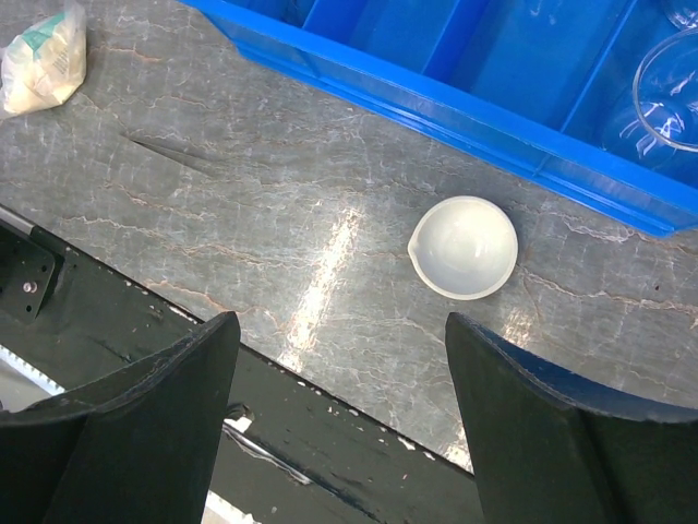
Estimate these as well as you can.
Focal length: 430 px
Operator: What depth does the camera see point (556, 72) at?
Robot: 274 mm
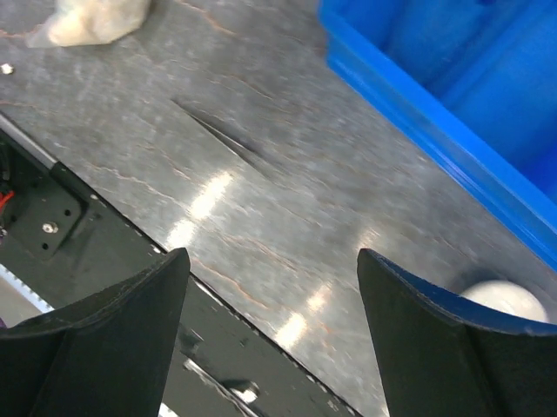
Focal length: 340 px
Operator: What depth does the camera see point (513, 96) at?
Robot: 248 mm
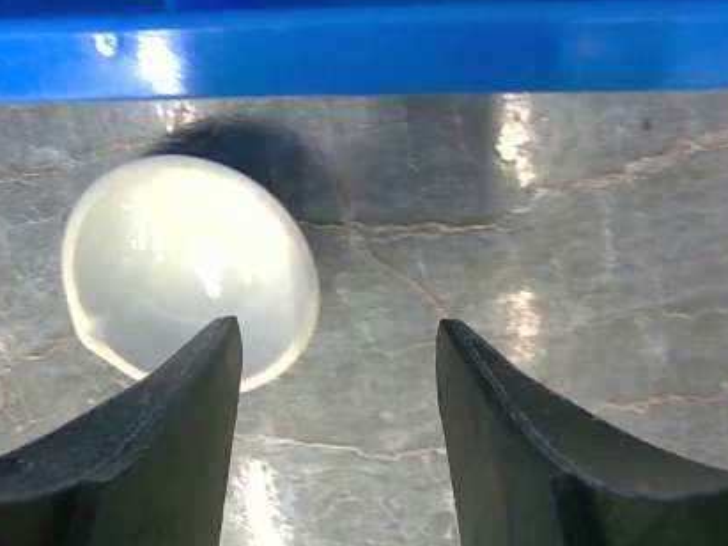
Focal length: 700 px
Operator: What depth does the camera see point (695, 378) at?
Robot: 197 mm
